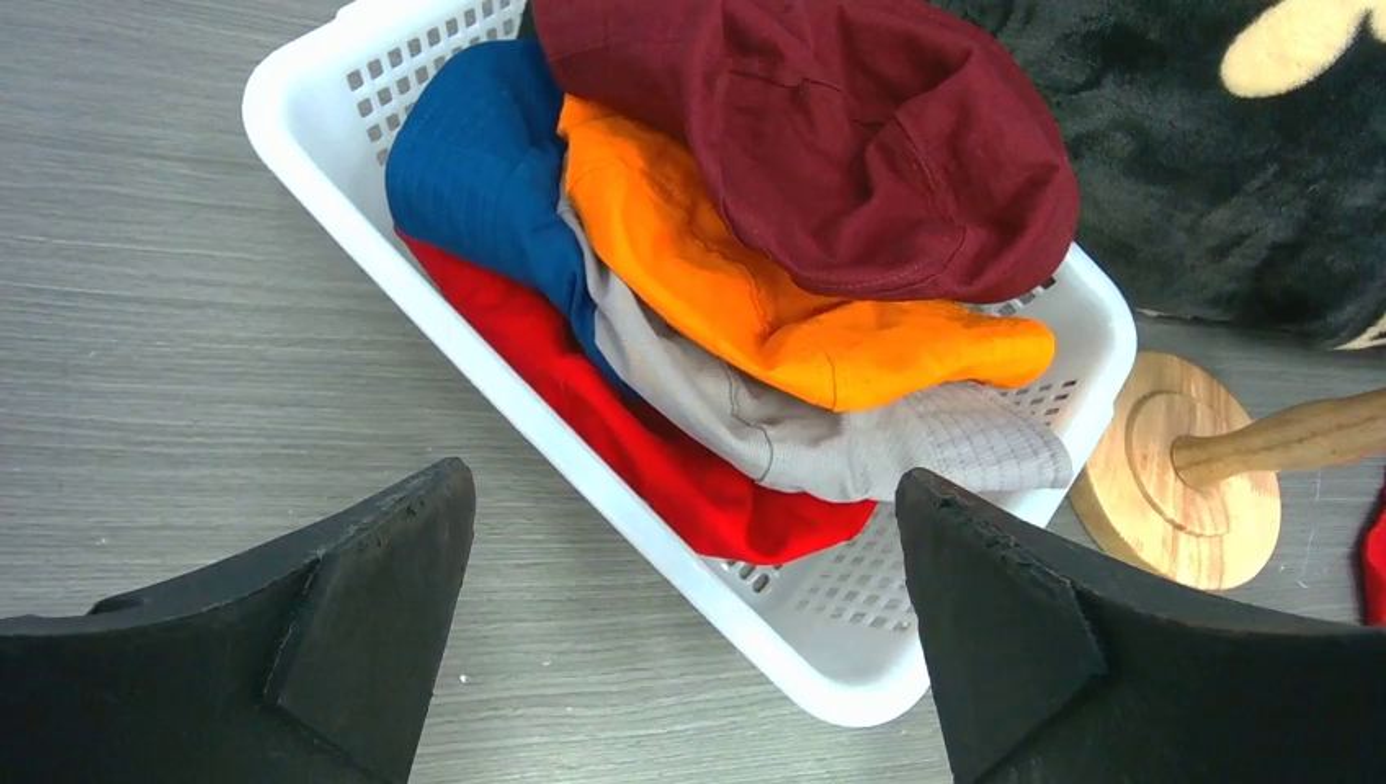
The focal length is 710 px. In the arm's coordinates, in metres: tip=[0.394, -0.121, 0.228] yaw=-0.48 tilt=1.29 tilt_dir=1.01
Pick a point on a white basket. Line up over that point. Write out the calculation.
White basket: pixel (816, 616)
Spot straight below the gripper: (566, 602)
Error right in the picture ≈ 0.110 m
Error up in the picture ≈ -0.008 m
Picture right, in the arm's axes = (cos(yaw), sin(yaw)) = (cos(-0.48), sin(-0.48)) = (0.887, -0.462)
Picture up, in the arm's axes = (-sin(yaw), cos(yaw)) = (0.462, 0.887)
Move = error right × picture right + error up × picture up = 0.110 × (0.887, -0.462) + (-0.008) × (0.462, 0.887) = (0.094, -0.058) m
Goal = tip + move = (0.394, -0.121) + (0.094, -0.058) = (0.488, -0.179) m
Distance to move = √(0.094² + (-0.058)²) = 0.110 m
Lined up before moving (within 0.02 m)? 0.110 ≥ 0.02, so no
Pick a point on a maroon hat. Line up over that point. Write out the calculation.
Maroon hat: pixel (853, 110)
Spot straight below the gripper: (566, 602)
Error right in the picture ≈ 0.095 m
Error up in the picture ≈ 0.196 m
Picture right, in the arm's axes = (cos(yaw), sin(yaw)) = (cos(-0.48), sin(-0.48)) = (0.887, -0.462)
Picture up, in the arm's axes = (-sin(yaw), cos(yaw)) = (0.462, 0.887)
Move = error right × picture right + error up × picture up = 0.095 × (0.887, -0.462) + 0.196 × (0.462, 0.887) = (0.175, 0.130) m
Goal = tip + move = (0.394, -0.121) + (0.175, 0.130) = (0.569, 0.009) m
Distance to move = √(0.175² + 0.130²) = 0.218 m
Lined up before moving (within 0.02 m)? 0.218 ≥ 0.02, so no
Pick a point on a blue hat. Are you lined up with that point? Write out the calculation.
Blue hat: pixel (474, 167)
Spot straight below the gripper: (566, 602)
Error right in the picture ≈ -0.061 m
Error up in the picture ≈ 0.153 m
Picture right, in the arm's axes = (cos(yaw), sin(yaw)) = (cos(-0.48), sin(-0.48)) = (0.887, -0.462)
Picture up, in the arm's axes = (-sin(yaw), cos(yaw)) = (0.462, 0.887)
Move = error right × picture right + error up × picture up = -0.061 × (0.887, -0.462) + 0.153 × (0.462, 0.887) = (0.017, 0.164) m
Goal = tip + move = (0.394, -0.121) + (0.017, 0.164) = (0.411, 0.043) m
Distance to move = √(0.017² + 0.164²) = 0.165 m
Lined up (within 0.02 m)? 0.165 ≥ 0.02, so no
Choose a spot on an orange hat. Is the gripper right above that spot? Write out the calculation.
Orange hat: pixel (849, 351)
Spot straight below the gripper: (566, 602)
Error right in the picture ≈ 0.093 m
Error up in the picture ≈ 0.086 m
Picture right, in the arm's axes = (cos(yaw), sin(yaw)) = (cos(-0.48), sin(-0.48)) = (0.887, -0.462)
Picture up, in the arm's axes = (-sin(yaw), cos(yaw)) = (0.462, 0.887)
Move = error right × picture right + error up × picture up = 0.093 × (0.887, -0.462) + 0.086 × (0.462, 0.887) = (0.122, 0.033) m
Goal = tip + move = (0.394, -0.121) + (0.122, 0.033) = (0.516, -0.088) m
Distance to move = √(0.122² + 0.033²) = 0.126 m
Lined up (within 0.02 m)? 0.126 ≥ 0.02, so no
